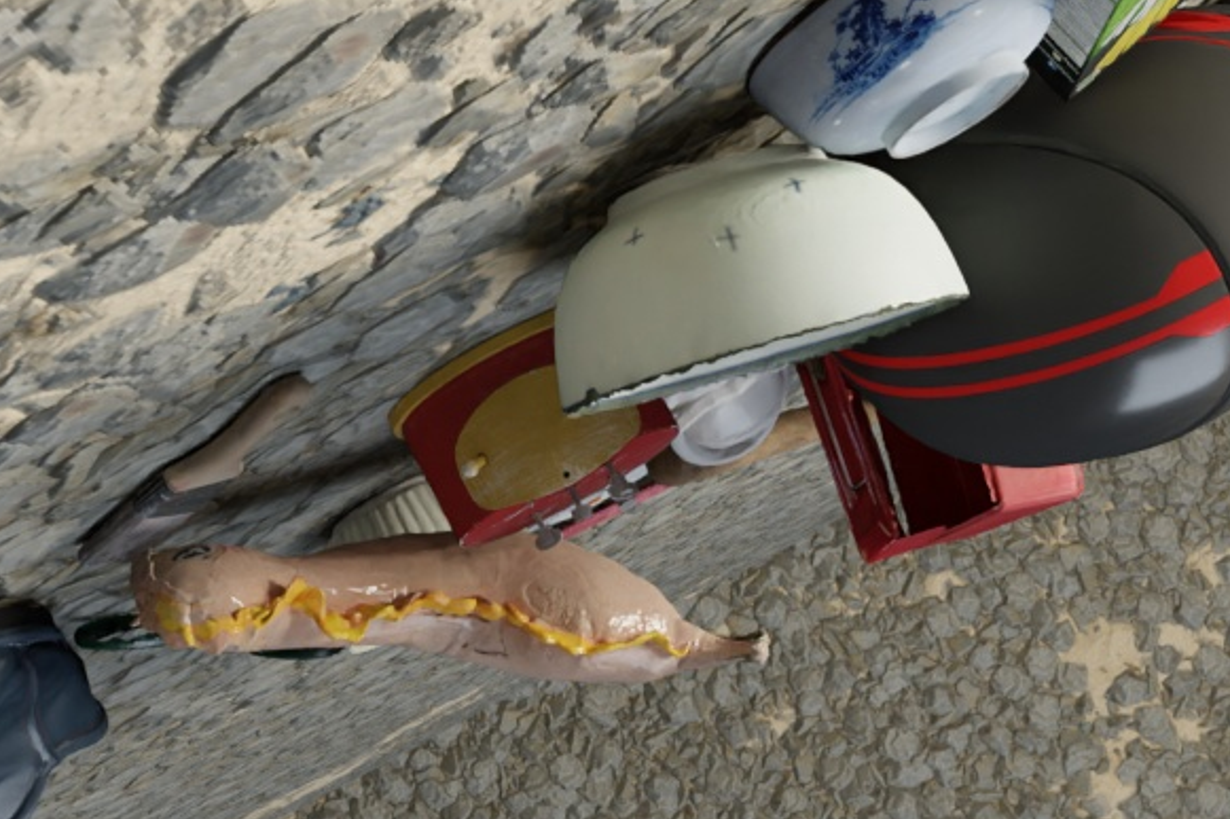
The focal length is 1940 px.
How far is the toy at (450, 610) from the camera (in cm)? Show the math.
Edges: (132, 581), (763, 634)
Physical span across the view ≈ 28.3 cm
Span in pixels = √((763 − 132)² + (634 − 581)²) = 633 px
Distance from the camera = focal length × physical span / span in pixels = 1940 × 28.3 / 633 = 86.7 cm
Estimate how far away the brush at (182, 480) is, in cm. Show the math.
Edges: (81, 566), (312, 383)
Physical span across the view ≈ 11.5 cm
Span in pixels = √((312 − 81)² + (566 − 383)²) = 295 px
Distance from the camera = focal length × physical span / span in pixels = 1940 × 11.5 / 295 = 75.6 cm
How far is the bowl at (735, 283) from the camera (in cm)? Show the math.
Edges: (552, 327), (937, 225)
Physical span across the view ≈ 14.6 cm
Span in pixels = √((937 − 552)² + (327 − 225)²) = 398 px
Distance from the camera = focal length × physical span / span in pixels = 1940 × 14.6 / 398 = 71.2 cm
